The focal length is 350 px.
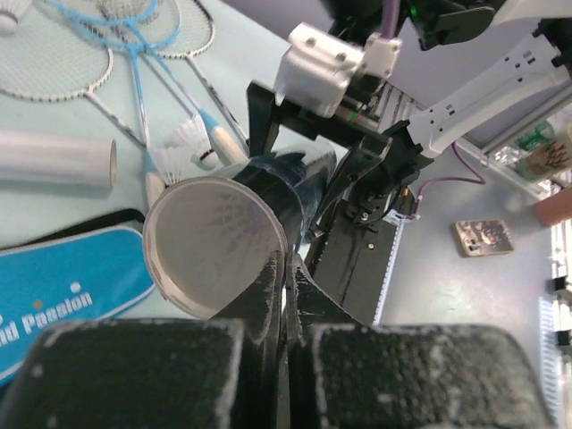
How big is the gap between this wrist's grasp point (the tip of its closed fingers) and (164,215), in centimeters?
5.9

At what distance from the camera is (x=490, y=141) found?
843mm

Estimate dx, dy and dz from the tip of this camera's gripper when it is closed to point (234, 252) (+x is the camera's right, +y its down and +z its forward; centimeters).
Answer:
(-2.4, -0.1, 1.7)

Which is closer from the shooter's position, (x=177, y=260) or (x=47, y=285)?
(x=177, y=260)

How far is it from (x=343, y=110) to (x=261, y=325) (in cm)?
21.4

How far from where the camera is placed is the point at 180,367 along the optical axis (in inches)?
1.25

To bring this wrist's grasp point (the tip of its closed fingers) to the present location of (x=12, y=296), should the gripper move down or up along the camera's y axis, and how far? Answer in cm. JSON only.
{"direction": "down", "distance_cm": 7.0}

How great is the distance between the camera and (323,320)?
0.078 metres

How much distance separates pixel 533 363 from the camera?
0.624 meters

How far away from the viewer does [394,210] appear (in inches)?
26.16

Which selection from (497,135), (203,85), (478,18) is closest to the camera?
(478,18)

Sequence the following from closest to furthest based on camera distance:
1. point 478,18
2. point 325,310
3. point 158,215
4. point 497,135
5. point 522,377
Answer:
point 522,377, point 325,310, point 158,215, point 478,18, point 497,135

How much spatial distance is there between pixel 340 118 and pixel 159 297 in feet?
1.102

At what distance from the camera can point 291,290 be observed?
0.100 meters

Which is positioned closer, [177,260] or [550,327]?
[177,260]

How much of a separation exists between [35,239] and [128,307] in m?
0.143

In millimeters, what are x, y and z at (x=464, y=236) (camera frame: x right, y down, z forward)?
(349, 38, 690)

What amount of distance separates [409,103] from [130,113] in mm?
625

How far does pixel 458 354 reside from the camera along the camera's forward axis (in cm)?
3.3

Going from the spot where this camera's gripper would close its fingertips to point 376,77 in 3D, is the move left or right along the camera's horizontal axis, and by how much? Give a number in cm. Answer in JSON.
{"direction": "right", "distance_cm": 5.3}

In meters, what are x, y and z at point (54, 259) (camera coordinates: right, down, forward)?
(-0.278, 0.050, 0.410)

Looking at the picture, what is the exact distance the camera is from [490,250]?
69.9cm

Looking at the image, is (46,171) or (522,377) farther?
(46,171)

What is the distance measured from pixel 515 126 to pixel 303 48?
784 mm

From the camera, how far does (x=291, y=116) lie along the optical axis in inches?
12.12

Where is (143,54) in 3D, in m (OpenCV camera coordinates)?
(-0.257, -0.286, 0.610)

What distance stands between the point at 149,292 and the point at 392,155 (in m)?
0.411
